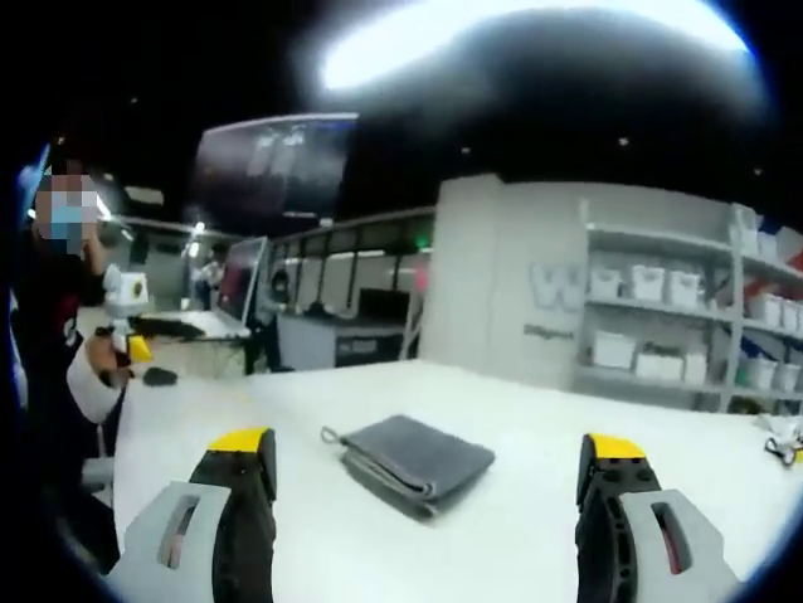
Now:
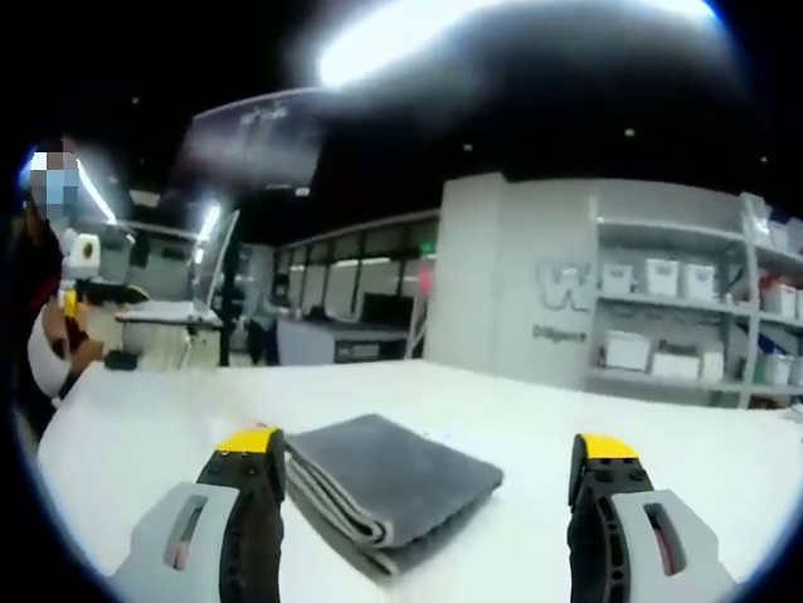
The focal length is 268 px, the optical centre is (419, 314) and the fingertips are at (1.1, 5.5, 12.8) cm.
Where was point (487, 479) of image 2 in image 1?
[482, 458]
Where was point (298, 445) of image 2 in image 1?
[358, 441]
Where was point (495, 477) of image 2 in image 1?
[488, 457]
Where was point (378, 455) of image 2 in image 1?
[412, 444]
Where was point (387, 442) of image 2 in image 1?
[416, 435]
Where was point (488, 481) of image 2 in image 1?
[483, 460]
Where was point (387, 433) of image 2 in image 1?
[414, 428]
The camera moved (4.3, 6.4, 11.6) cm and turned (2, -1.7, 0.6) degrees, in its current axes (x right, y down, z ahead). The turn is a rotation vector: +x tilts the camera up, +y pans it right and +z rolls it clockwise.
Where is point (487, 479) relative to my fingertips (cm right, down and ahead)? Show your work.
In image 1: (482, 458)
Lens distortion: too large to triangulate
Depth by eye ≈ 21.0 cm
Right of the camera ≈ 6.4 cm
Down from the camera ≈ 15.4 cm
Offset = (right, down, depth) − fingertips = (6.4, 15.4, 21.0) − (1.1, 5.5, 12.8) = (5.3, 9.9, 8.2) cm
Between the fingers? no
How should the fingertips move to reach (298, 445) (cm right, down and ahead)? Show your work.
In image 1: (358, 441)
Lens distortion: too large to triangulate
Depth by eye ≈ 22.8 cm
Right of the camera ≈ -12.2 cm
Down from the camera ≈ 13.3 cm
Offset = (right, down, depth) − fingertips = (-12.2, 13.3, 22.8) − (1.1, 5.5, 12.8) = (-13.3, 7.8, 10.0) cm
Between the fingers? no
